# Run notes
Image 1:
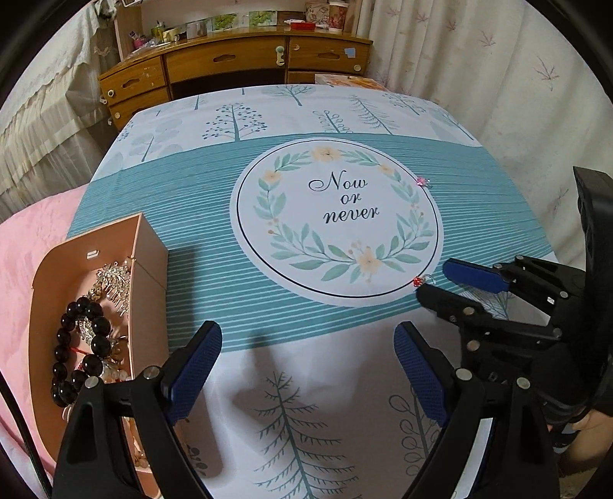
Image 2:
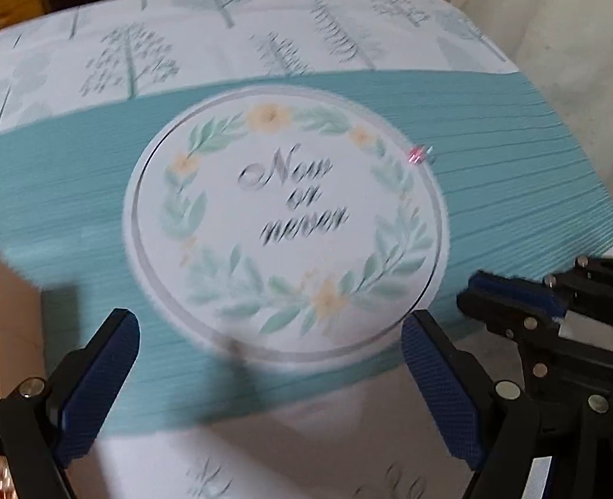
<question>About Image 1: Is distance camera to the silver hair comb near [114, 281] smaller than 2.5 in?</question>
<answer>no</answer>
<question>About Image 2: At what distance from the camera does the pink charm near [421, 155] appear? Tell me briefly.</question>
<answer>Close to 10 in.</answer>
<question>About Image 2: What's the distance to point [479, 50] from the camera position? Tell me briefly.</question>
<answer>It's about 14 in away.</answer>
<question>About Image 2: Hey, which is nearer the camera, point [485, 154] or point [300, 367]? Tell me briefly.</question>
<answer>Point [300, 367].</answer>
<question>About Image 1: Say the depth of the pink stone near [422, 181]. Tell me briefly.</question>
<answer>The depth is 9 in.</answer>
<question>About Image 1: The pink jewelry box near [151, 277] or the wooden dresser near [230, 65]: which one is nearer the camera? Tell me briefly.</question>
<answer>That would be the pink jewelry box.</answer>
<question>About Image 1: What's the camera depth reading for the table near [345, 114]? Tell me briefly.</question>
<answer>Estimated at 12 in.</answer>
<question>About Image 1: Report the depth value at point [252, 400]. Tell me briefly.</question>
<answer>Close to 5 in.</answer>
